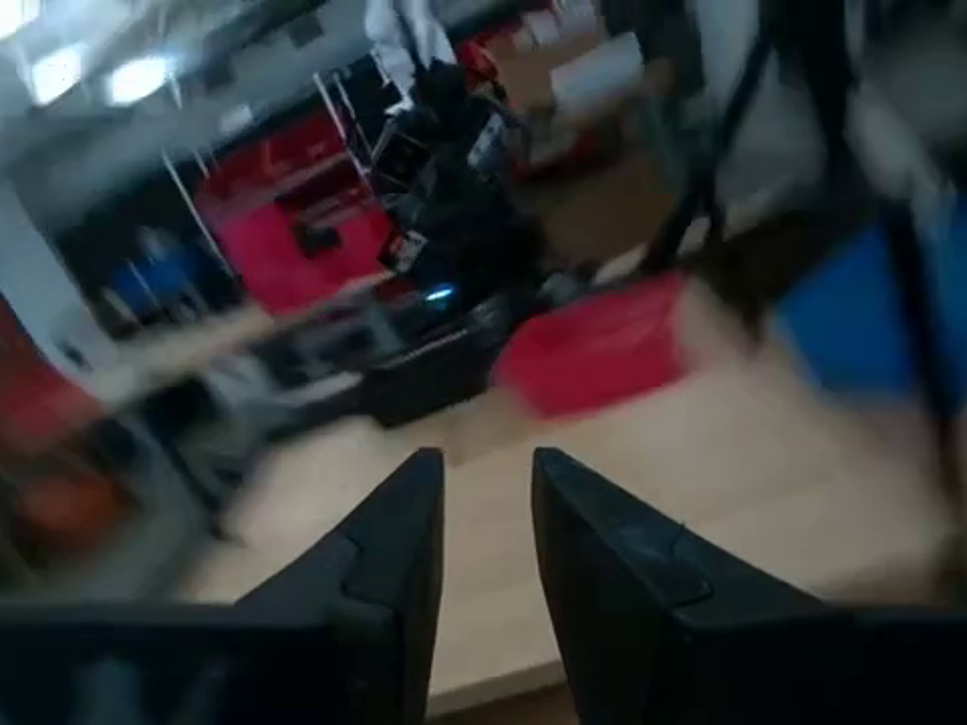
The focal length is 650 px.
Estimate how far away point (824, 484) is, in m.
0.339
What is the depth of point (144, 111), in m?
4.110
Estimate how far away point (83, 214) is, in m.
4.010
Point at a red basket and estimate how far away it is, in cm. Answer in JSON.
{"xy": [593, 353], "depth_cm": 54.7}
